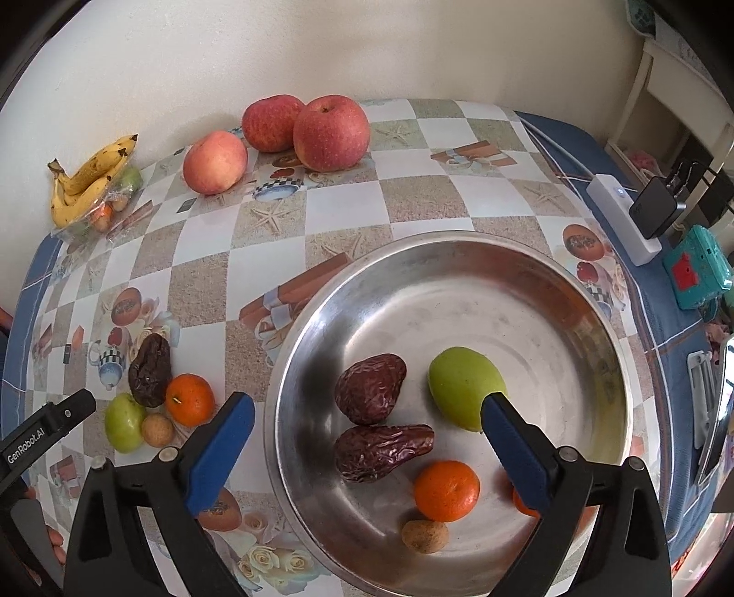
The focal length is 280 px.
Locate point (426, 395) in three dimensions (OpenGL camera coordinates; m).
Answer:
(0.038, -0.051, -0.172)

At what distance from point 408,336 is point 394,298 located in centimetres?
2.7

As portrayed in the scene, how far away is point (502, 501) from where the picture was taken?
0.456 ft

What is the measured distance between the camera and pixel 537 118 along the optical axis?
317 millimetres

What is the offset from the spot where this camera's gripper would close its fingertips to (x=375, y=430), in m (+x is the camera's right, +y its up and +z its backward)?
(0.004, -0.024, -0.013)

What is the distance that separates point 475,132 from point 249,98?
317mm

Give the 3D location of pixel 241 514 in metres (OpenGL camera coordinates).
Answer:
(-0.085, -0.135, -0.144)

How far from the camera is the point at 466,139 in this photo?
0.278 meters

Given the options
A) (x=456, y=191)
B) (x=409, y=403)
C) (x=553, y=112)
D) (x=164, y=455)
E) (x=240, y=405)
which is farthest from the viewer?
(x=553, y=112)

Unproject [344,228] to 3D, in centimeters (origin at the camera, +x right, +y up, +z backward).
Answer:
(-1.7, 6.9, -21.7)

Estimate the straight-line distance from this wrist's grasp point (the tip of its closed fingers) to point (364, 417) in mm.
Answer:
26

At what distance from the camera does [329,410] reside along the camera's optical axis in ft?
0.550

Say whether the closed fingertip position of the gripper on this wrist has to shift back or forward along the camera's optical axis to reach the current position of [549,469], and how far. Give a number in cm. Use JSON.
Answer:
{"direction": "back", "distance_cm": 7.2}

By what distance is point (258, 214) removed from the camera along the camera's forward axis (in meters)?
0.235

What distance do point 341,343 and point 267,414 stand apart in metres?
0.065

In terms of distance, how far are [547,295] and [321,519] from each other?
20.8 cm

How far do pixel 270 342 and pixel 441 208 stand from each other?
172 millimetres

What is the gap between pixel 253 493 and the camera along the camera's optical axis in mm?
150

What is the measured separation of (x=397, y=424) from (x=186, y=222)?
0.908 ft

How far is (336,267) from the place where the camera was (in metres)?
0.205

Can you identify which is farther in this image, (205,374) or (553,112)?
(553,112)

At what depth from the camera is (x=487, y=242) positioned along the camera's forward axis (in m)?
0.174

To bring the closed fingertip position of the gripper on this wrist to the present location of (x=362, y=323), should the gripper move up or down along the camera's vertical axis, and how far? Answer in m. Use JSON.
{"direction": "up", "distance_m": 0.032}

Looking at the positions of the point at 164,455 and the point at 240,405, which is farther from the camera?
the point at 240,405

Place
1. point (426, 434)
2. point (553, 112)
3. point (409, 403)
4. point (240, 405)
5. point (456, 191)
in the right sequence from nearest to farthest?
1. point (240, 405)
2. point (426, 434)
3. point (409, 403)
4. point (456, 191)
5. point (553, 112)

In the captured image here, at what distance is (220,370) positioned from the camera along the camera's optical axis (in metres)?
0.185
